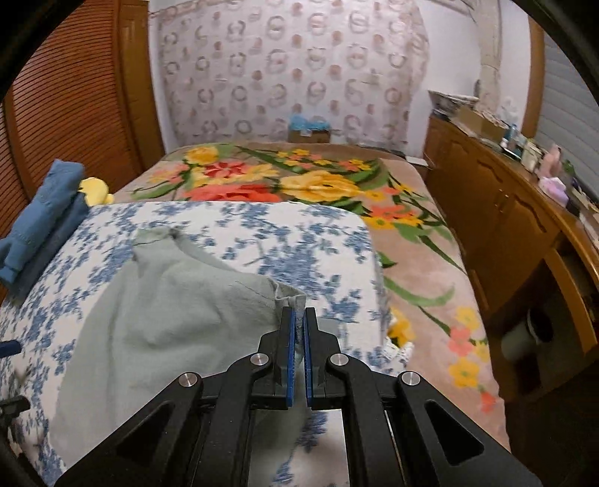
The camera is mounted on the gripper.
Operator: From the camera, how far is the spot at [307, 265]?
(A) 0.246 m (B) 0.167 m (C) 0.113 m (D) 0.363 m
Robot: A
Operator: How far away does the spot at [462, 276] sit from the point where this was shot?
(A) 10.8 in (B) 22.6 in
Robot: B
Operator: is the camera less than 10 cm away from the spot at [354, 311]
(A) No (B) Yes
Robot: A
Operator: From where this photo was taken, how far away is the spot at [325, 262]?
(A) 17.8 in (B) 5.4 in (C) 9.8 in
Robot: C
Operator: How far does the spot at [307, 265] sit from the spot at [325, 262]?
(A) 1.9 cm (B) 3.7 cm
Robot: A
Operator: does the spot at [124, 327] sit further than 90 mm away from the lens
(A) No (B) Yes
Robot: B
